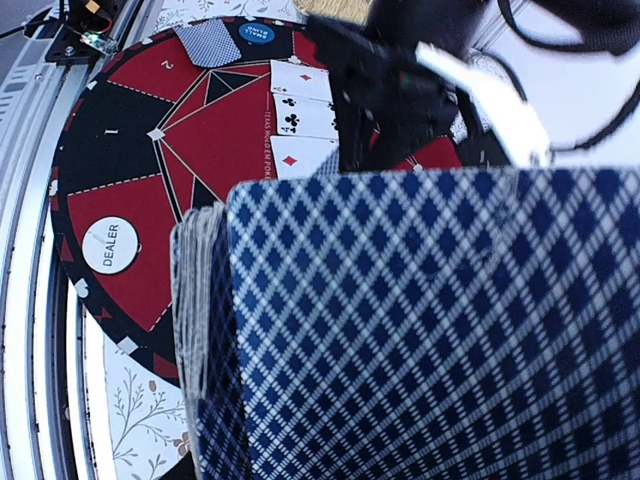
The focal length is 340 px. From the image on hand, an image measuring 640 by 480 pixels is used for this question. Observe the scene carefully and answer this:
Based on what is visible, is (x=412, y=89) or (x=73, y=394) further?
(x=73, y=394)

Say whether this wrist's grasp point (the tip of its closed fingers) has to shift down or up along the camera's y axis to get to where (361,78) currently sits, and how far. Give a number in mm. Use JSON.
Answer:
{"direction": "up", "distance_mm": 120}

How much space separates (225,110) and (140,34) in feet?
0.577

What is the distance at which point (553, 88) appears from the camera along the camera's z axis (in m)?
0.533

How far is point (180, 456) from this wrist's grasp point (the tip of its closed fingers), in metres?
0.179

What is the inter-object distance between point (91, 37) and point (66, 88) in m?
0.075

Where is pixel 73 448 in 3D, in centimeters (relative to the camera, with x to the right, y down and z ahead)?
(-18.3, 15.5, 17.1)

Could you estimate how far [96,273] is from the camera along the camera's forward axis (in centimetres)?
22.2

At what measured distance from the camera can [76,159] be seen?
0.246 meters

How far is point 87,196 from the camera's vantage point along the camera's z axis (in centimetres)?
24.0

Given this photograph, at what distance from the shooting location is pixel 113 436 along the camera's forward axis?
0.603 feet

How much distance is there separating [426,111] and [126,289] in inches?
9.25

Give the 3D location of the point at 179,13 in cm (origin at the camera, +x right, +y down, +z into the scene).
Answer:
(-19.4, -30.5, 36.7)

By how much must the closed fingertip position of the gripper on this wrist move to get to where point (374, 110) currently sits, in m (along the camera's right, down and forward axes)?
(0.021, -0.108, 0.046)

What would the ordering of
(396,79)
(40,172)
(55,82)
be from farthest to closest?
(55,82) > (40,172) > (396,79)

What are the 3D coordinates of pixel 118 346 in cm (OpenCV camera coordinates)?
(-14.8, 7.9, 21.0)

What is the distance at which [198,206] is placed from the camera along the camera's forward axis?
0.897ft

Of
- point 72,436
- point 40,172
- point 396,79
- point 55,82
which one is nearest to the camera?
point 396,79

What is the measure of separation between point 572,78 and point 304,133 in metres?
0.562

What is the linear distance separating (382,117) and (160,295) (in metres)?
0.199

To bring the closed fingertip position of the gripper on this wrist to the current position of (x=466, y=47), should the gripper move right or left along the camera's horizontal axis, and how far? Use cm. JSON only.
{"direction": "right", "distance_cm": 6.9}

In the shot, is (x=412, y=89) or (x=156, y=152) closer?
(x=412, y=89)

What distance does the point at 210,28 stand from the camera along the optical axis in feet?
1.172

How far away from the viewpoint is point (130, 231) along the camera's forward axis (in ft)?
0.795

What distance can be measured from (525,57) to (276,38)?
0.553m

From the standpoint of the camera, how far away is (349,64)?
135 mm

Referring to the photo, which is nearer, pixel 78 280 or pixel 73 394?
pixel 73 394
